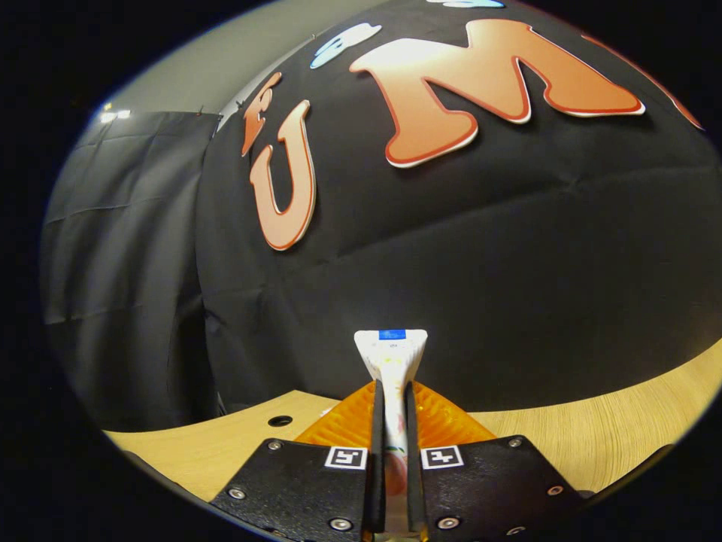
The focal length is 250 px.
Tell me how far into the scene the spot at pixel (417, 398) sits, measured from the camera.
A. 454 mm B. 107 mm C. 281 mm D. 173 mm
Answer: B
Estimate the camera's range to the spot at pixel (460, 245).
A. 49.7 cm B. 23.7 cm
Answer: B
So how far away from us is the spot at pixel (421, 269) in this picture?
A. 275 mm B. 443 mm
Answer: A
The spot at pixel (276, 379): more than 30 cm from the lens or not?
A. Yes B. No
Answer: A
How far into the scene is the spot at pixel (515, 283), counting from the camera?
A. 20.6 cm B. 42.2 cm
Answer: A
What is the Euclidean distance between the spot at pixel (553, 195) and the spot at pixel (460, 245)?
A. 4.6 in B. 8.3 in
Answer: A
